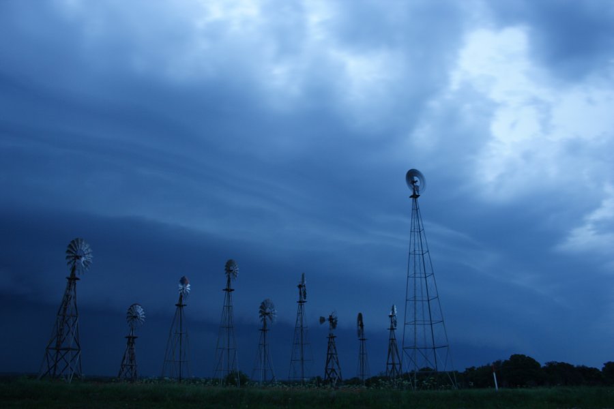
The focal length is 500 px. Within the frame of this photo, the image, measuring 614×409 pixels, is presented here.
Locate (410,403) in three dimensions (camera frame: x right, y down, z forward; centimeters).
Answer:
(685, 1318, 3316)

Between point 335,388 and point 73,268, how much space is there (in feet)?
102

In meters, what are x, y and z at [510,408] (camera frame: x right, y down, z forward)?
(12.99, 13.04, 31.92)

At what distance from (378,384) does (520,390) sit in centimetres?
2660

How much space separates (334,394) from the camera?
35375mm

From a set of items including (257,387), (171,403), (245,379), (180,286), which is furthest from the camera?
(245,379)

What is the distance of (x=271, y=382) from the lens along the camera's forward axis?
6562cm

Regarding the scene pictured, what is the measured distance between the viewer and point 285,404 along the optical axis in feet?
104

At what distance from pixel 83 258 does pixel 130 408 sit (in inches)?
1284

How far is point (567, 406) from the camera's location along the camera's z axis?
3403 centimetres

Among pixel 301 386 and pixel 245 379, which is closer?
pixel 301 386

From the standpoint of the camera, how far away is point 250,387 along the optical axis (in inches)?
1604

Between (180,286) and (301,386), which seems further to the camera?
(180,286)

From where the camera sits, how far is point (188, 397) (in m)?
32.9

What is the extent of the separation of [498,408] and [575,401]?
27.3 feet

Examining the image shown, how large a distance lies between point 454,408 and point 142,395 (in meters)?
20.2

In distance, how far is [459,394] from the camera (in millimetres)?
37562

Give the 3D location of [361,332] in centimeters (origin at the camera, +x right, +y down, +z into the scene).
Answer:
(850, 1980, 7744)

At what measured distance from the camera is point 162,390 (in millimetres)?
33844

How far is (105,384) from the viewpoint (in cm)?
3919

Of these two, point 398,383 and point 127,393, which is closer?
point 127,393

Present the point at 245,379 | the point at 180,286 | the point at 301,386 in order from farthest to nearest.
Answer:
the point at 245,379 → the point at 180,286 → the point at 301,386

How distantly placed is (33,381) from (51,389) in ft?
16.8
